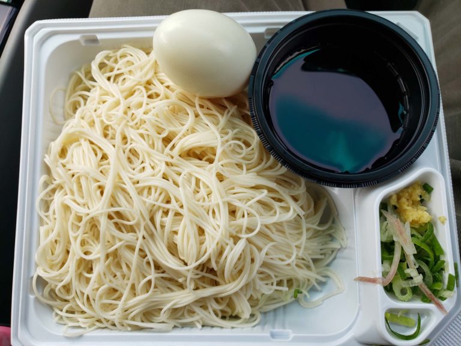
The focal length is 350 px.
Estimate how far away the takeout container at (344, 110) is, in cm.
20.9
